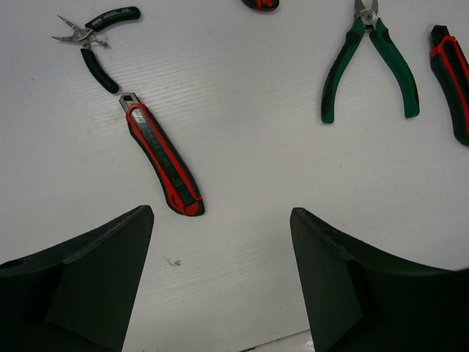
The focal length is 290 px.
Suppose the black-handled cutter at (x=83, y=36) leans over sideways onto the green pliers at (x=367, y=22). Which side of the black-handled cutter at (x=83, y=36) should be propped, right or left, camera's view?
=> right
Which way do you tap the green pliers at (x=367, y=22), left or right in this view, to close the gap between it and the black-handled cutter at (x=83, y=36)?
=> left
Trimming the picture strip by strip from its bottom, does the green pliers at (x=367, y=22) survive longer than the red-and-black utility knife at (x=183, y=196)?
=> yes
